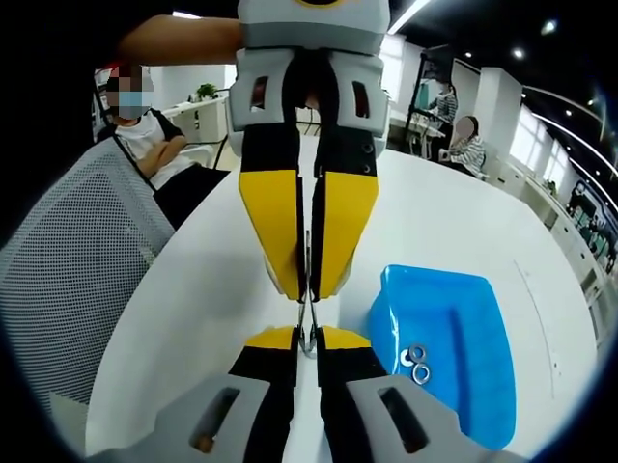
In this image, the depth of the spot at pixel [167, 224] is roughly 22 centimetres.
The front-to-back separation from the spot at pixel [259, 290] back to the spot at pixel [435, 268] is 4 centimetres.
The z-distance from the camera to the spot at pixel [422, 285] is 15 centimetres.
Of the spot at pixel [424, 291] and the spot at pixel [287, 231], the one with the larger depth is the spot at pixel [424, 291].
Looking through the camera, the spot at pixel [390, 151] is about 57 centimetres away.
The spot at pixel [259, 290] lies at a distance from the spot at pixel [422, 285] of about 15 centimetres.
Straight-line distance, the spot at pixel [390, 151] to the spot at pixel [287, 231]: 62 centimetres.
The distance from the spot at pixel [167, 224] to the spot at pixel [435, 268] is 35 centimetres.
